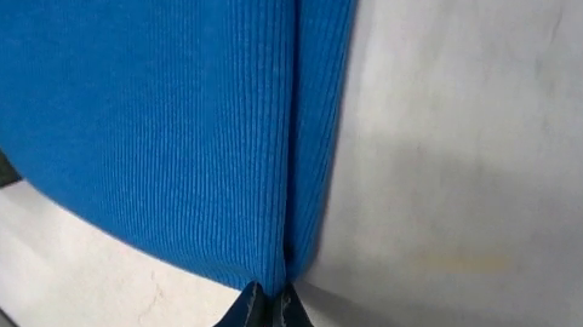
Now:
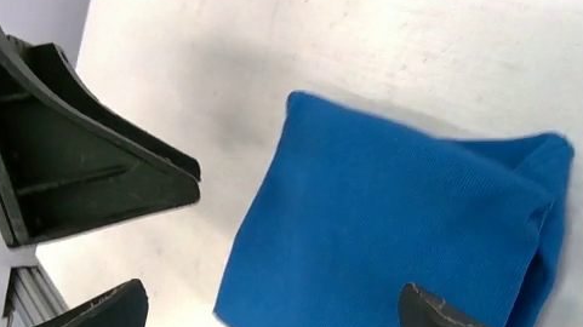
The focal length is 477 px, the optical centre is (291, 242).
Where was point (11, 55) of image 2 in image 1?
moved
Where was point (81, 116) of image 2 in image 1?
moved
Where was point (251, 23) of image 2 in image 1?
out of view
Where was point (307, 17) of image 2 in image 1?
out of view
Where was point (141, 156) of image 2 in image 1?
moved
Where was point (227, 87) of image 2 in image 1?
out of view
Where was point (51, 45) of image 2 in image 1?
out of view
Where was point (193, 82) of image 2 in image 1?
out of view
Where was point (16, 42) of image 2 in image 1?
out of view
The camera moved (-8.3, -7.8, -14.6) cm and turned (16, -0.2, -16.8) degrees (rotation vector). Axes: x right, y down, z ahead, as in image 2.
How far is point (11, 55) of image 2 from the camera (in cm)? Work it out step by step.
Same point in image 1: it moved, so can't triangulate
Depth ≈ 19.7 cm
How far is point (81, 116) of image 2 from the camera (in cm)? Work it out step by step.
Same point in image 1: it moved, so can't triangulate
Depth ≈ 21.1 cm
